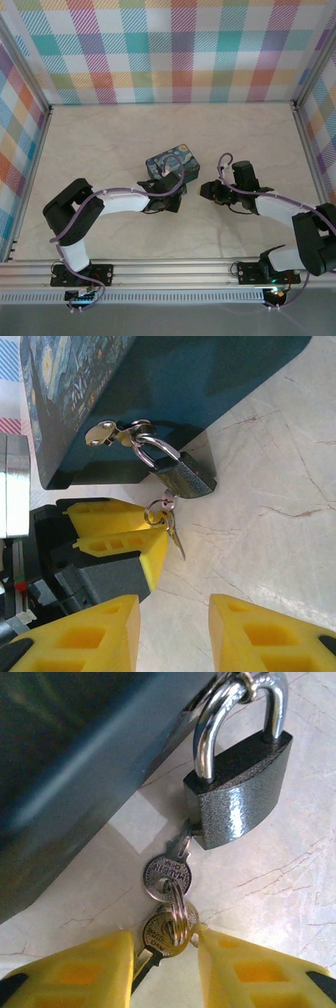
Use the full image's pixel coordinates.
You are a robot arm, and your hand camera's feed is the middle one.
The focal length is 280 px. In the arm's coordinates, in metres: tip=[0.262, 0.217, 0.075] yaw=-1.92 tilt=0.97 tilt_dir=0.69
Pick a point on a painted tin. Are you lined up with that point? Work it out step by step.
Painted tin: pixel (228, 378)
Where the gripper would land, going straight down: (278, 573)
Error right in the image: about -0.008 m
Error up in the image: about 0.091 m
Image right, in the arm's axes = (cos(yaw), sin(yaw)) = (cos(-1.92), sin(-1.92)) = (-0.342, -0.940)
Image up, in the arm's axes = (-sin(yaw), cos(yaw)) = (0.940, -0.342)
Move = error right * image right + error up * image up = -0.008 * (-0.342, -0.940) + 0.091 * (0.940, -0.342) = (0.088, -0.024) m
Goal = tip + move = (0.262, 0.217) + (0.088, -0.024) = (0.350, 0.193) m
Distance to move = sqrt(0.088^2 + (-0.024)^2) = 0.091 m
Lined up (within 0.02 m)? 0.091 >= 0.02, so no
